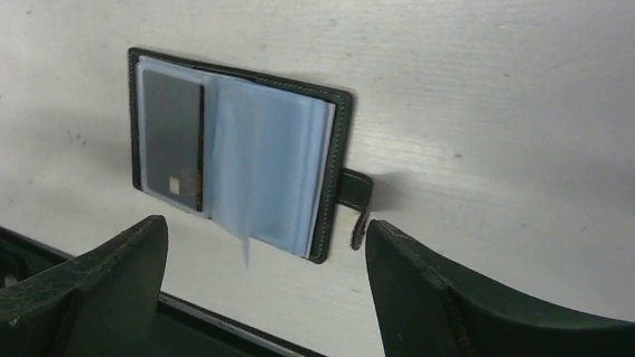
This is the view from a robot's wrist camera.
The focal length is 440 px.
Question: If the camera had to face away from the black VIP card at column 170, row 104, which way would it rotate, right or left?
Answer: Right.

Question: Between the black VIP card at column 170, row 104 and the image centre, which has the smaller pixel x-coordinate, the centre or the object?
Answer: The object.

